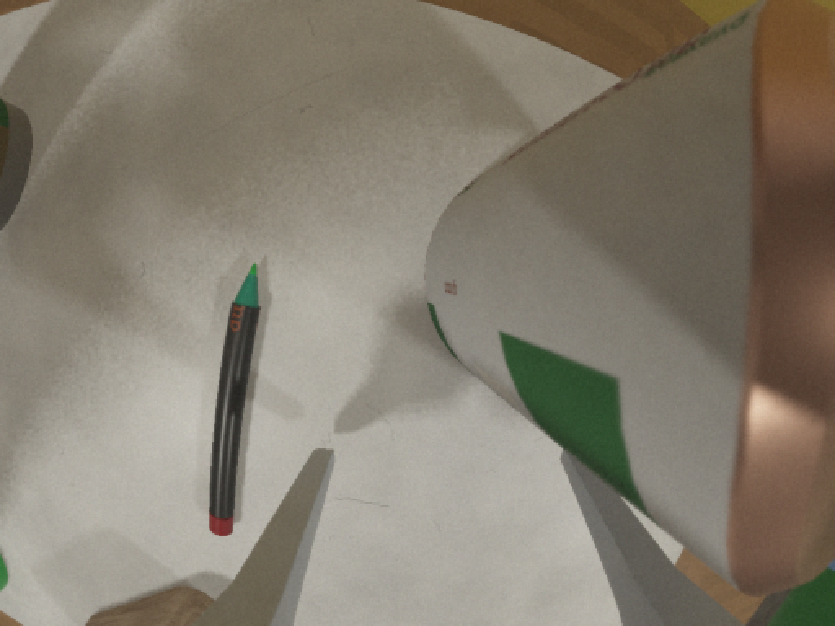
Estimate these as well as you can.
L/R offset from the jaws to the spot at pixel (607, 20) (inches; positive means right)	3
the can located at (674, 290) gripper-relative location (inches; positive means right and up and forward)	[0, 3, -3]
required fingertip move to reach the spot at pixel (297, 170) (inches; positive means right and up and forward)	[-2, 3, 1]
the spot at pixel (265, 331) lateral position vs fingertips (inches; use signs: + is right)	-2
